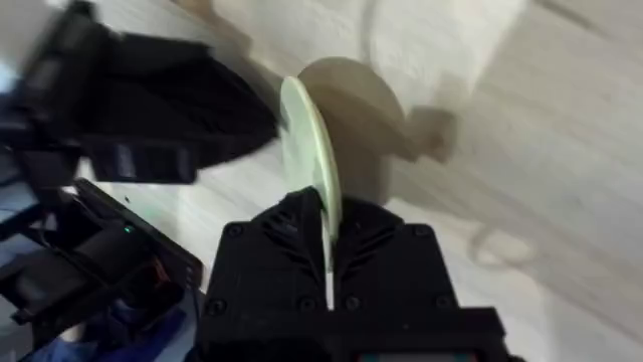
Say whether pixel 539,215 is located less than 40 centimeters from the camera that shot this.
Yes.
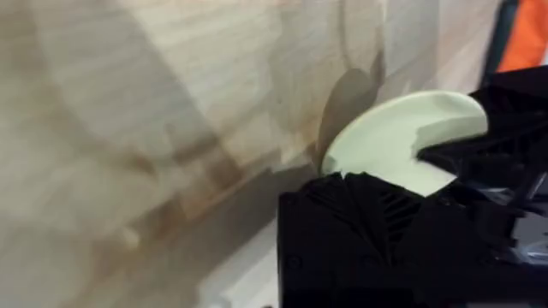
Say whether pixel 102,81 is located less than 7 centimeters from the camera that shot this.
No.
